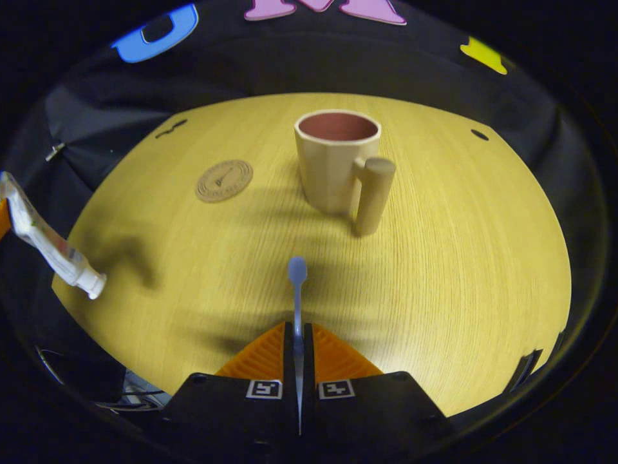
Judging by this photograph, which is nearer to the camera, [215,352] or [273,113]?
[215,352]

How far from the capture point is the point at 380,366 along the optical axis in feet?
0.433

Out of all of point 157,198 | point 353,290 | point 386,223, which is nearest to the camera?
point 353,290

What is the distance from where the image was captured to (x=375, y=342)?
0.146 meters

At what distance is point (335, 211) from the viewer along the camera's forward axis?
0.219 metres

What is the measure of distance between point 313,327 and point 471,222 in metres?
0.232

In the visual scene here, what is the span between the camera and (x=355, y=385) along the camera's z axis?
0.059m

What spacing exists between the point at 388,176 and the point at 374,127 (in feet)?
0.242

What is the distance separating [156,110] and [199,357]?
0.887 metres

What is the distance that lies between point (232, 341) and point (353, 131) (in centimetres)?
26.3

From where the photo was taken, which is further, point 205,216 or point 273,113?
point 273,113

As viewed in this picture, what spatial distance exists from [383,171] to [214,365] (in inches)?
9.10

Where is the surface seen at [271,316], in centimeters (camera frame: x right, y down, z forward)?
(-3.3, 8.5, 16.8)

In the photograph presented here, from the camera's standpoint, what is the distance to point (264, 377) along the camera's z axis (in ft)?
0.227

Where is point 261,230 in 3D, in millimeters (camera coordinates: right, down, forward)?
(-52, -2, 223)

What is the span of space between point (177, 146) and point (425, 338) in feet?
1.913

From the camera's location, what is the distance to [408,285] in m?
0.171

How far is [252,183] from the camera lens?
0.879 ft

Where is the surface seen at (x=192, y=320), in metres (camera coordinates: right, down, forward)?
(-0.116, 0.101, 0.167)

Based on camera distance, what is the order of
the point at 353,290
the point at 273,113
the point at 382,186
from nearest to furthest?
the point at 382,186
the point at 353,290
the point at 273,113

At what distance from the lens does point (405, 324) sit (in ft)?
0.494

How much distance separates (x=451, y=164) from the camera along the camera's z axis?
0.264 metres

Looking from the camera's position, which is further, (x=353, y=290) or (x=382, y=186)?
(x=353, y=290)
